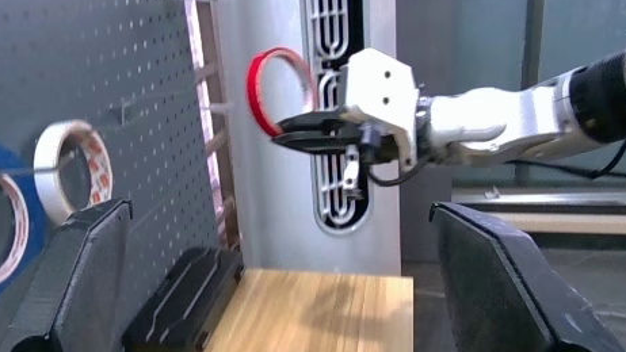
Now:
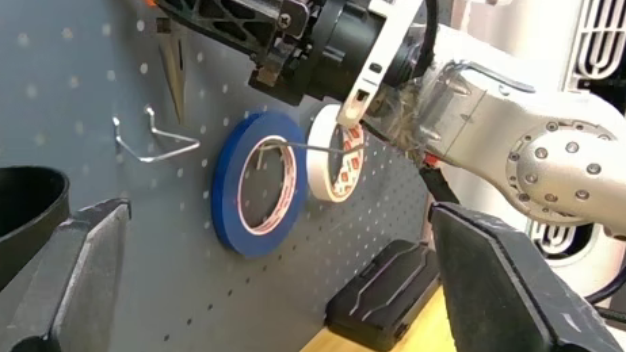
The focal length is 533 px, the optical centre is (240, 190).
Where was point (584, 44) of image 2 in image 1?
[316, 28]
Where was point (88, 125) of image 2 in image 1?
out of view
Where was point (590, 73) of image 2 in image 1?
[328, 54]
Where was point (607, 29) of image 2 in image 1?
[331, 13]
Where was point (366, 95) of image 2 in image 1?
moved
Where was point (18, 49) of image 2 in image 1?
out of view
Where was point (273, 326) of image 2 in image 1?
out of view
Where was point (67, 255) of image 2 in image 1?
on the gripper
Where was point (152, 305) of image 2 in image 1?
out of view
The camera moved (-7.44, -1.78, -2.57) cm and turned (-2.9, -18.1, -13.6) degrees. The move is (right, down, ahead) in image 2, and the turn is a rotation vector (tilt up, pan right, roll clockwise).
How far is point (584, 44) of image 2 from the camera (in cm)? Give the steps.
Same point in image 1: (316, 28)
Lens distortion: too large to triangulate
Estimated depth ≈ 79.1 cm
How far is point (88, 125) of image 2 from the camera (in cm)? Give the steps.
Same point in image 1: out of view, so can't triangulate
Estimated depth ≈ 29.2 cm
